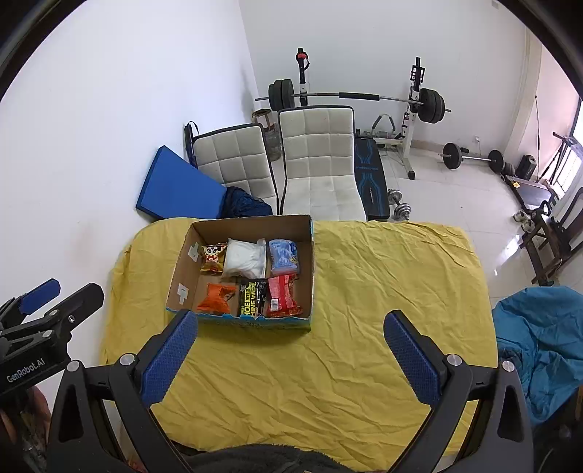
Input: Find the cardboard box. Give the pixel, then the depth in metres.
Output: (182, 269), 0.52 metres
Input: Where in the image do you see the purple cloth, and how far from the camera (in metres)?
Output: There isn't a purple cloth in this view.
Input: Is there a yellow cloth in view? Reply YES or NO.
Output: YES
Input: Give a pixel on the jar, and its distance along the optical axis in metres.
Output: I don't see any jar in this image.
